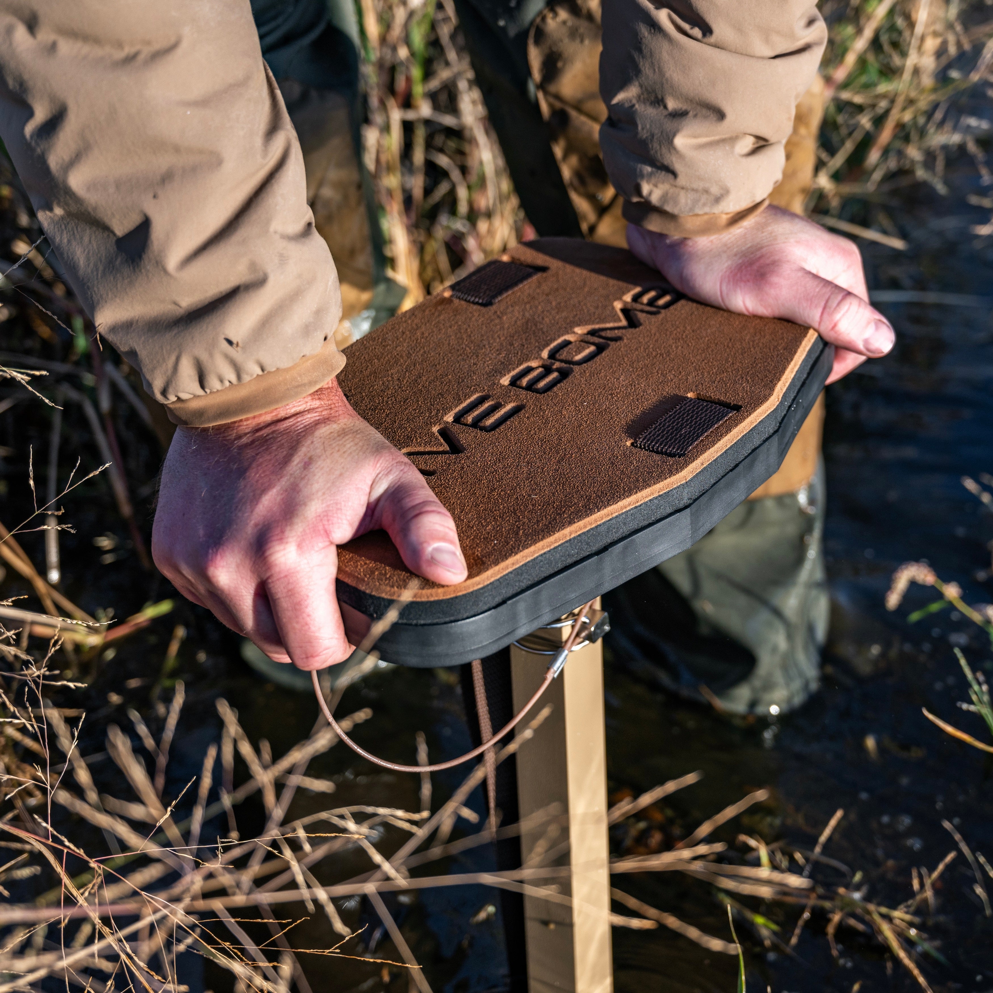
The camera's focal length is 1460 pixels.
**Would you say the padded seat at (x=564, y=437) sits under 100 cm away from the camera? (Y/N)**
Y

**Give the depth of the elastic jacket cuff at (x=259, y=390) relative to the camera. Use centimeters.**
60.6 cm

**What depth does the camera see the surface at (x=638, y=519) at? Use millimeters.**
576 mm

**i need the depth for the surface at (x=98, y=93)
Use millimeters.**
565 mm

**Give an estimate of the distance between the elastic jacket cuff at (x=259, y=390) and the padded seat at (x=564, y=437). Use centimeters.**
12.8 cm

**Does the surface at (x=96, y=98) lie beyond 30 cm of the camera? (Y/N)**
Y

